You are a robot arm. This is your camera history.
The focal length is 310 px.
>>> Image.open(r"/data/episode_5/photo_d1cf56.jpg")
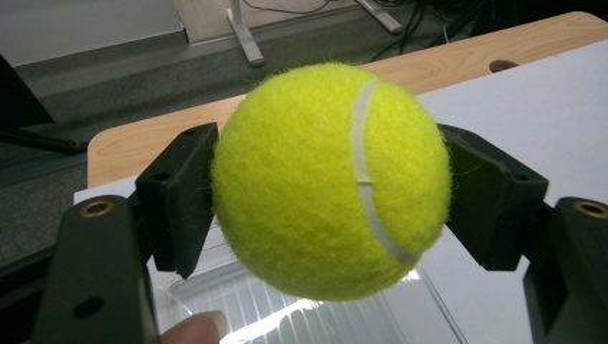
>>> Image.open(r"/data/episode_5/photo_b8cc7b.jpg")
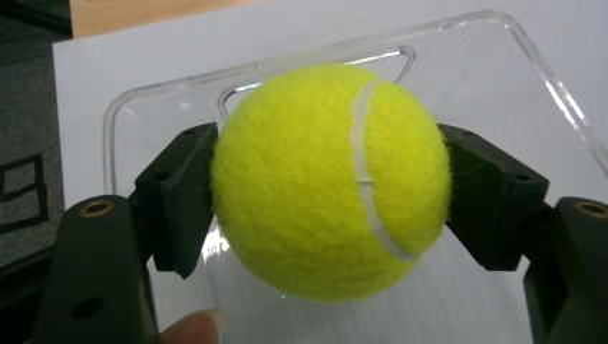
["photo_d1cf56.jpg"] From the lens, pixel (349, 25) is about one hundred seventy-eight centimetres away.
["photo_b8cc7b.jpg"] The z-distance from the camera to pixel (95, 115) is twenty centimetres.
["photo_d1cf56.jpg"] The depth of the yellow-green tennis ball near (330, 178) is seven centimetres.
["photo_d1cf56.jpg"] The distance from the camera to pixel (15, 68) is one hundred forty-nine centimetres.
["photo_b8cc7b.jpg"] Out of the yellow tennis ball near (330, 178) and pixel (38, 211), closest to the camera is the yellow tennis ball near (330, 178).
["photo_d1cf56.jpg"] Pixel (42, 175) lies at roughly one hundred fifteen centimetres from the camera.
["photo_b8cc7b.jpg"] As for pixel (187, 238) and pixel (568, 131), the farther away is pixel (568, 131).
